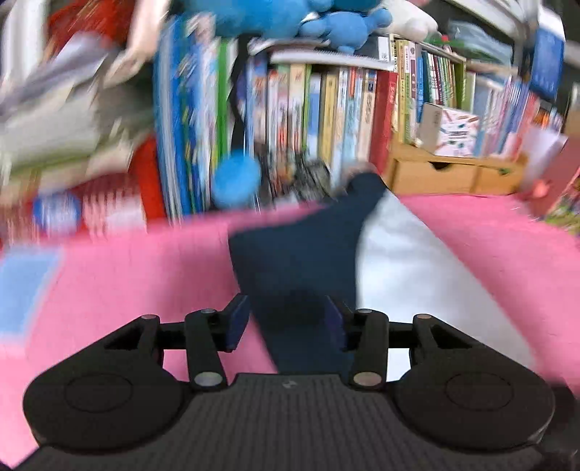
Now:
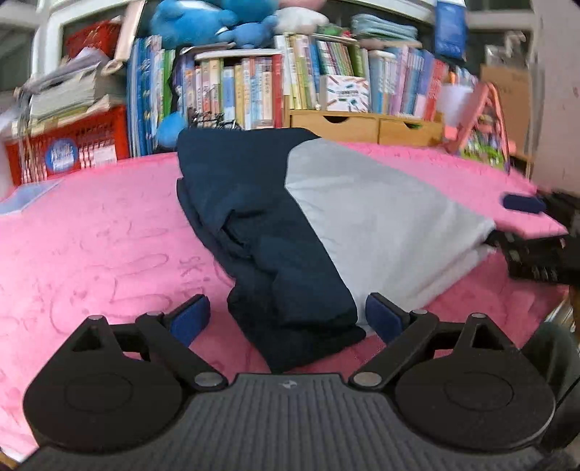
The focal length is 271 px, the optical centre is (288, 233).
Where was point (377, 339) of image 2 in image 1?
out of view
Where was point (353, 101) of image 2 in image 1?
[461, 145]
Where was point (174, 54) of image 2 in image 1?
[236, 48]
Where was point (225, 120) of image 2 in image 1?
[307, 158]
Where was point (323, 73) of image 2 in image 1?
[428, 98]
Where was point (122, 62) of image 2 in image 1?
[144, 59]
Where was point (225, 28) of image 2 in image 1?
[315, 14]
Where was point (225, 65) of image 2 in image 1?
[312, 74]
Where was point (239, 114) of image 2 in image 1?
[325, 150]
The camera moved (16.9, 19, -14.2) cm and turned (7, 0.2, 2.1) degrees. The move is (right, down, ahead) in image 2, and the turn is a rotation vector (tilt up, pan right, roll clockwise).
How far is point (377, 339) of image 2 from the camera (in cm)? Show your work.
Same point in image 1: out of view, so can't triangulate
Depth ≈ 13.2 cm
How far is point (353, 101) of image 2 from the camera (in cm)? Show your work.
Same point in image 1: (461, 145)
Lens distortion: too large to triangulate
Depth ≈ 58.9 cm
